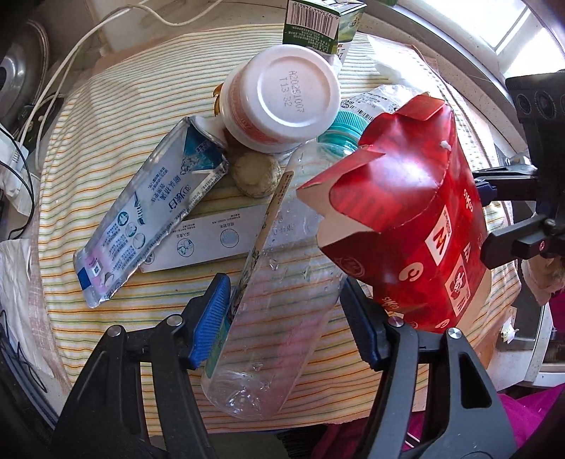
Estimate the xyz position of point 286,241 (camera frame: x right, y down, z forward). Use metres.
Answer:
(0.001, 0.007, 0.097)

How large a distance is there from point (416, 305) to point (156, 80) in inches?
11.76

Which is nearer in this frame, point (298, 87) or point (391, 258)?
point (391, 258)

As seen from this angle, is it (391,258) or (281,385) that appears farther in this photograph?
(281,385)

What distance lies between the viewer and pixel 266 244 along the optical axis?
0.316 ft

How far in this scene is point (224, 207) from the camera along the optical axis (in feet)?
0.506

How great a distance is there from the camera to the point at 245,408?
0.272 feet

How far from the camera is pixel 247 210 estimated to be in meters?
0.154

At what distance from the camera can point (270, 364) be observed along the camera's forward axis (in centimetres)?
8.6

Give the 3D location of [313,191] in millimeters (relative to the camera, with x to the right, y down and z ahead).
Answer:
(9, -10, 65)

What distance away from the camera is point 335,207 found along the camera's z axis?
6.1 cm

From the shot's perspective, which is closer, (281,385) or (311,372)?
(281,385)

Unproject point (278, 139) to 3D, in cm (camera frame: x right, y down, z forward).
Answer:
(-0.3, -4.2, 10.3)

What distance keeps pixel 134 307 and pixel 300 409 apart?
0.150 meters

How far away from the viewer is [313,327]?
0.300 feet

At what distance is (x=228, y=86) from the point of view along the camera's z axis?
104 millimetres

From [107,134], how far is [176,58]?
0.417ft

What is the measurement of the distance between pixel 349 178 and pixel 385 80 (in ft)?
0.799

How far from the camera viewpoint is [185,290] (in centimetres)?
13.7

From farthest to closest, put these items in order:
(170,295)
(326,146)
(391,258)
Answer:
(170,295), (326,146), (391,258)

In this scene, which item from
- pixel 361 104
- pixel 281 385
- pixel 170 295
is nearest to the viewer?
pixel 281 385

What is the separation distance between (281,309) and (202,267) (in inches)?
2.99

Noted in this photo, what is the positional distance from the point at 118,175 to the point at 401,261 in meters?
0.209
